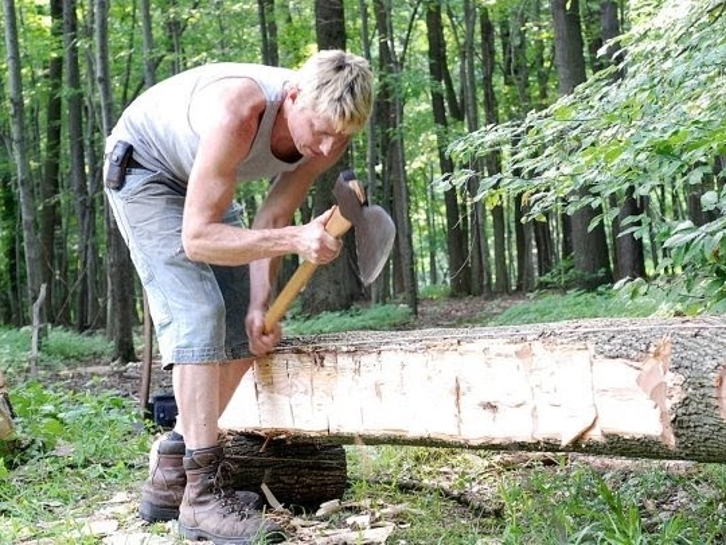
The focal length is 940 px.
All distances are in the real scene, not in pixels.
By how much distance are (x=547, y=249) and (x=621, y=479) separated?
1947 cm

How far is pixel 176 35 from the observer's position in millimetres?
15629

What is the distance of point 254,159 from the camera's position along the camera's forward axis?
3512 mm

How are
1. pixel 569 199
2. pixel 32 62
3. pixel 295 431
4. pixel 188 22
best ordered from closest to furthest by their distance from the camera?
pixel 295 431 → pixel 569 199 → pixel 188 22 → pixel 32 62

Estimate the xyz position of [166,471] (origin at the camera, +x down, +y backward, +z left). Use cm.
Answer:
(78, -370, 78)

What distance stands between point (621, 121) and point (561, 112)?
379mm

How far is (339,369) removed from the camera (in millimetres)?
3451

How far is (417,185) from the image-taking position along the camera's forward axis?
98.0 feet

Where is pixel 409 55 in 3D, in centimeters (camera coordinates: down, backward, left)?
(-518, -2248, -111)

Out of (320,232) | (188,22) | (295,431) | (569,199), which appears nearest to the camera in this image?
(320,232)

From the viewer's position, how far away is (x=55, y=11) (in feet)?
54.4

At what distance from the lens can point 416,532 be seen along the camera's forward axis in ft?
11.5

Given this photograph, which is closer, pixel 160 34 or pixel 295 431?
pixel 295 431

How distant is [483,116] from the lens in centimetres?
2326

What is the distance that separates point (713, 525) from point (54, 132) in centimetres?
1796

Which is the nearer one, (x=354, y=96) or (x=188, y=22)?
(x=354, y=96)

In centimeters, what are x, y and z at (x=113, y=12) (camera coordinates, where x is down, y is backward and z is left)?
(-480, -1737, 461)

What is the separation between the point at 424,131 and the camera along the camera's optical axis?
21.2m

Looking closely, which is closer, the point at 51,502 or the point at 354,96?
the point at 354,96

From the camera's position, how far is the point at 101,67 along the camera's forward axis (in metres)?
9.37

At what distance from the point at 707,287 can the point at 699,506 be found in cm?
97

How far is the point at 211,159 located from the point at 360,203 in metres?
0.52

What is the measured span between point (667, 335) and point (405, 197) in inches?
489
